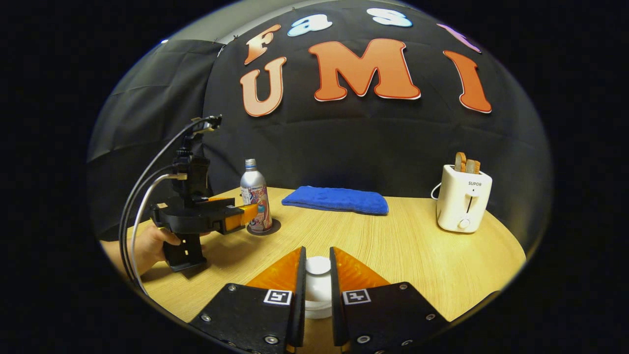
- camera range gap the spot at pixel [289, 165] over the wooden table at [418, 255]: 18in.
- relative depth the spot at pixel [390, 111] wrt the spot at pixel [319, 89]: -3in.
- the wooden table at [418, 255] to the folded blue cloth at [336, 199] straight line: 14in.
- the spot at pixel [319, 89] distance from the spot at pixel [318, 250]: 24in.
